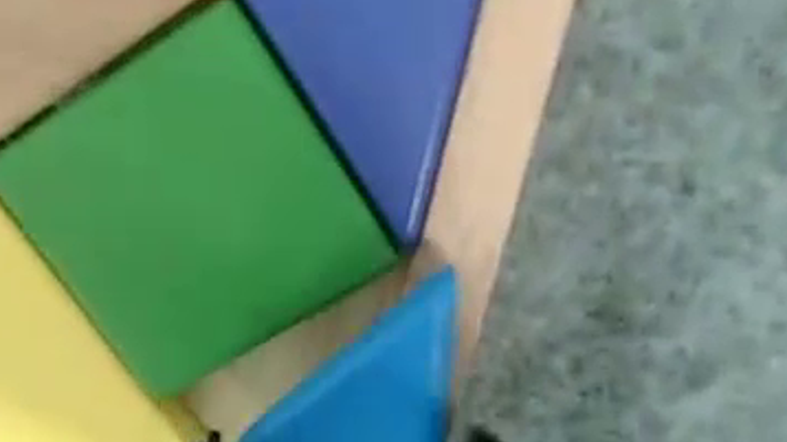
### teleop here, will the green square fit between the pads at 3 inches open? Reply YES or NO.
YES.

### Camera-to-green square range, in inches? Roughly is fine. Number only.
4

### how far is the light blue triangle seen at (363, 440) from the tray seen at (546, 67) in real life
Report lengths in inches. Roughly is fine. Number only.
2

